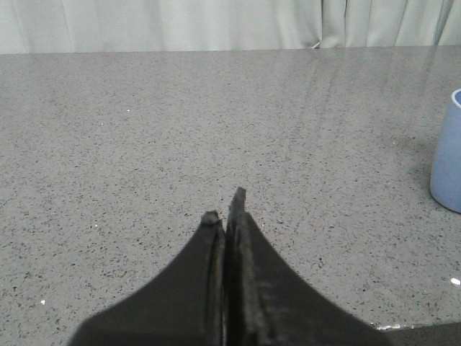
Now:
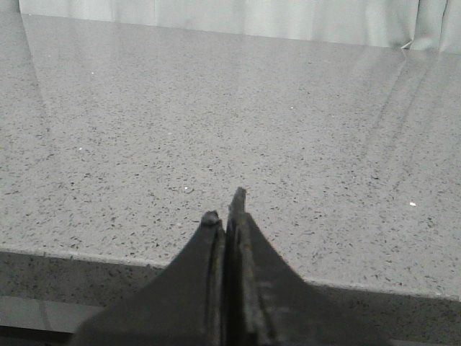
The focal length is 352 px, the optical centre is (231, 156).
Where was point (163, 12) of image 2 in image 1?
[79, 37]
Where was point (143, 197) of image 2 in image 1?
[82, 287]
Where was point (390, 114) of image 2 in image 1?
[296, 140]
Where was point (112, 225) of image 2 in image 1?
[57, 326]
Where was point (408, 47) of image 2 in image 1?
[318, 47]
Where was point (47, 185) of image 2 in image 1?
out of view
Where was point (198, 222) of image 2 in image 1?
hidden
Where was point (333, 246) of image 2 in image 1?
hidden
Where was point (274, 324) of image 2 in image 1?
on the gripper
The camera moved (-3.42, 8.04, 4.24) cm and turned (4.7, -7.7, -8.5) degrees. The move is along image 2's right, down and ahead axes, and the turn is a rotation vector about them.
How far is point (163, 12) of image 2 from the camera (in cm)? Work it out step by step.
In image 1: (79, 37)
Lens distortion: small
With the camera's turn undone = (79, 37) rotated by (-4.7, 7.7, 8.5) degrees = (151, 56)
Disparity in y = 56 - 12 = 44 px
Pixels from centre = 56 - 156 = -100 px
Depth = (focal length · move down - pixels from centre · move ahead) / disparity = (352 · 8.04 - (-100) · 4.24) / 44 = (2830.08 - (-424)) / 44 = 3254.08 / 44 = 74.0 cm
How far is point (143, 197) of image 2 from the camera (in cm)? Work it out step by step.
In image 1: (82, 287)
Lens distortion: small
With the camera's turn undone = (82, 287) rotated by (-4.7, 7.7, 8.5) degrees = (112, 293)
Disparity in y = 293 - 197 = 96 px
Pixels from centre = 293 - 156 = 137 px
Depth = (focal length · move down - pixels from centre · move ahead) / disparity = (352 · 8.04 - 137 · 4.24) / 96 = (2830.08 - 580.88) / 96 = 2249.2 / 96 = 23.4 cm
